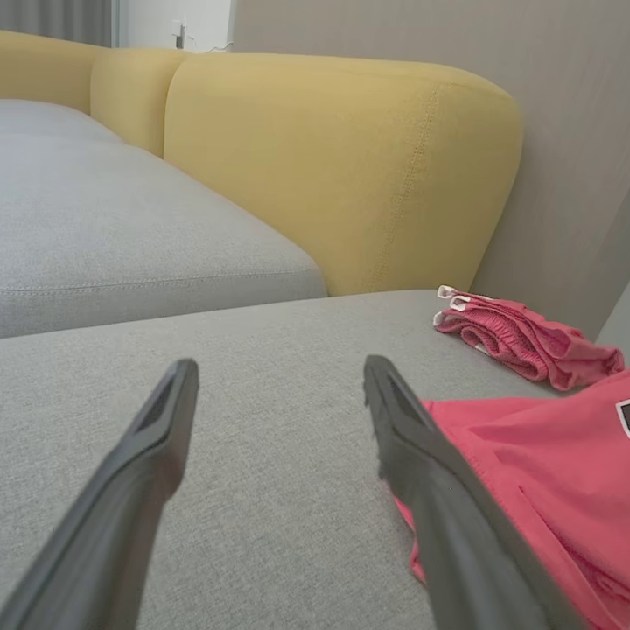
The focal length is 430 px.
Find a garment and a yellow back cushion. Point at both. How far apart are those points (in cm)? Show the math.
Garment: at (544, 348), depth ~ 40.2 cm
Yellow back cushion: at (358, 150), depth ~ 73.0 cm
Difference in the image plane ~ 35.0 cm
Depth difference = 73.0 - 40.2 = 32.8 cm
Total distance = sqrt(difference in the image plane**2 + depth difference**2) = sqrt(35.0**2 + 32.8**2) = 48.0 cm
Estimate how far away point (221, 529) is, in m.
0.216
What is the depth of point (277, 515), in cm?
22.8
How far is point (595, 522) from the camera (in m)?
0.217
